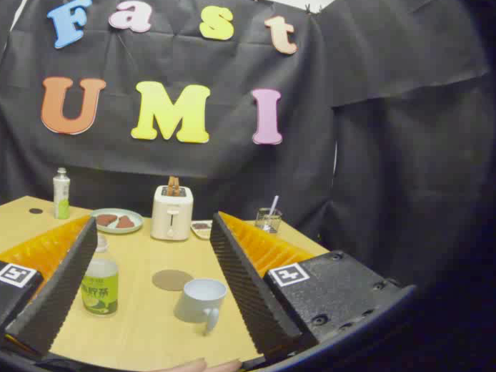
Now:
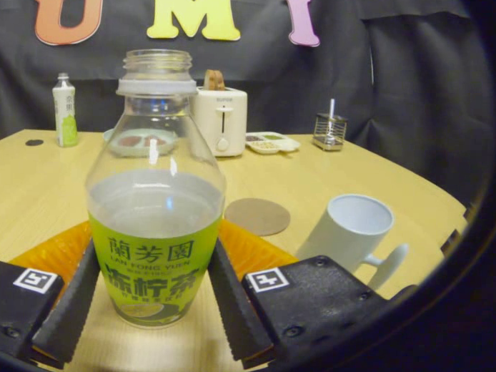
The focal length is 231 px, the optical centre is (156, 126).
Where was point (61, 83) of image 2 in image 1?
[60, 175]
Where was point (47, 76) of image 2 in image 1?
[49, 158]
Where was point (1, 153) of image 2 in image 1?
[9, 216]
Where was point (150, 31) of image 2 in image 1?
[134, 132]
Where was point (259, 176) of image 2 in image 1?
[188, 258]
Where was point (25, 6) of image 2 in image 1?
[34, 87]
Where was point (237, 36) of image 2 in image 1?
[206, 138]
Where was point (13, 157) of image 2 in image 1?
[19, 221]
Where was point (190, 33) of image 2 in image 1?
[166, 135]
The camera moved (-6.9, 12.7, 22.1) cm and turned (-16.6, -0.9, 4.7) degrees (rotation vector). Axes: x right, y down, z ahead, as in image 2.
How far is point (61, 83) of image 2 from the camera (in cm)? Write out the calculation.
In image 1: (60, 175)
Lens distortion: too large to triangulate
Depth by eye ≈ 55.2 cm
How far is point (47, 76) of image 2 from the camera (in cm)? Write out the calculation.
In image 1: (49, 158)
Lens distortion: too large to triangulate
Depth by eye ≈ 76.1 cm
